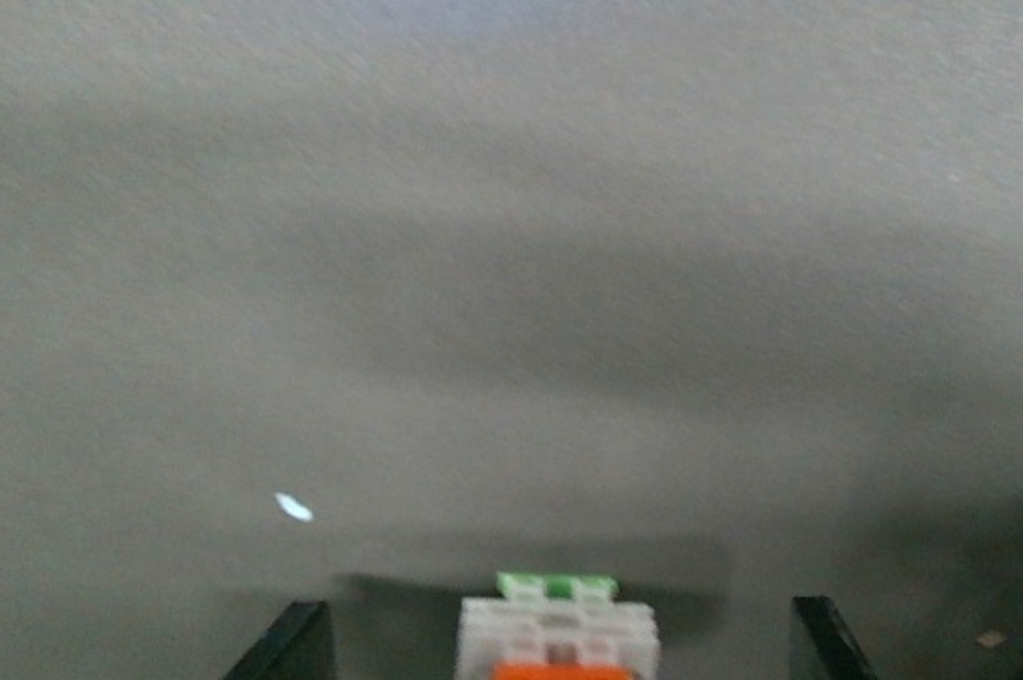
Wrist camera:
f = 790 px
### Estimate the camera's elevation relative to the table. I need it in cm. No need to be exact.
The camera is at 14 cm.

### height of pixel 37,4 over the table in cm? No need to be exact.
It's 0 cm up.

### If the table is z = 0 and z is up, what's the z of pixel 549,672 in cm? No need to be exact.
It's 3 cm up.

